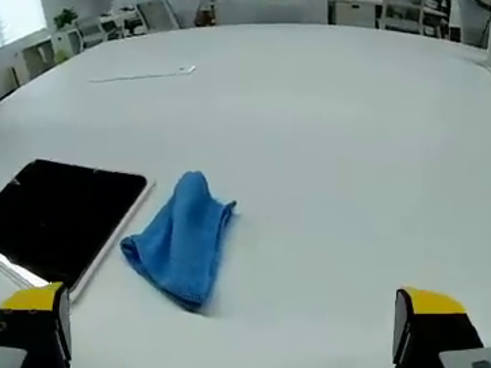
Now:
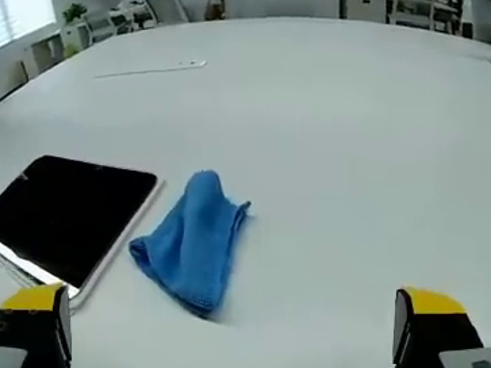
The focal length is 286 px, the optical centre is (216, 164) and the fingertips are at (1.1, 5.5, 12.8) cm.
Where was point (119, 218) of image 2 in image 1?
[110, 219]
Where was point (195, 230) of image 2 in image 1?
[184, 229]
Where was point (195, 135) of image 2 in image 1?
[184, 139]
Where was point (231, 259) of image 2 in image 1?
[220, 254]
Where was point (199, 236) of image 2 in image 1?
[188, 233]
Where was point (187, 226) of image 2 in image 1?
[176, 225]
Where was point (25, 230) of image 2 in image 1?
[16, 233]
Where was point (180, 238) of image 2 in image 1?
[169, 236]
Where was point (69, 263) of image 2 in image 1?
[61, 263]
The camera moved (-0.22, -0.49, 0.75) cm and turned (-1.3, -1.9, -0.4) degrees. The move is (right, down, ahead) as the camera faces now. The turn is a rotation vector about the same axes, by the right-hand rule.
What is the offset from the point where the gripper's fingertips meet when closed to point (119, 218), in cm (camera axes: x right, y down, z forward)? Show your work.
Match in image 1: (110, 219)
Lens distortion: small
Corrected for the turn = (110, 219) rotated by (1.3, 1.9, 0.4) degrees = (121, 211)
Parallax in y = 211 − 218 = -7 px, too small to triangulate
Estimated depth ≈ 24.3 cm
Right of the camera ≈ -8.7 cm
Down from the camera ≈ 4.9 cm
From the fingertips = (right, down, depth) − fingertips = (-8.7, 4.9, 24.3) − (1.1, 5.5, 12.8) = (-9.8, -0.6, 11.5) cm
Between the fingers? no
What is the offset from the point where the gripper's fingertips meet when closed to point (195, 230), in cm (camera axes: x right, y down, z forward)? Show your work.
Match in image 1: (184, 229)
Lens distortion: small
Corrected for the turn = (184, 229) rotated by (1.3, 1.9, 0.4) degrees = (193, 222)
Parallax in y = 222 − 230 = -8 px, too small to triangulate
Estimated depth ≈ 20.3 cm
Right of the camera ≈ -1.6 cm
Down from the camera ≈ 4.9 cm
From the fingertips = (right, down, depth) − fingertips = (-1.6, 4.9, 20.3) − (1.1, 5.5, 12.8) = (-2.7, -0.6, 7.5) cm
Between the fingers? no
